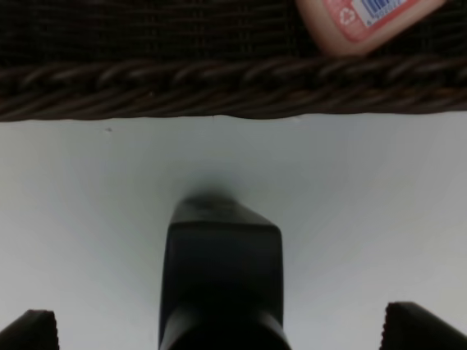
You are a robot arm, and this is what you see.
[request] Figure out the distance from the fingertips to the dark brown wicker basket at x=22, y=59.
[reply] 5.7 in
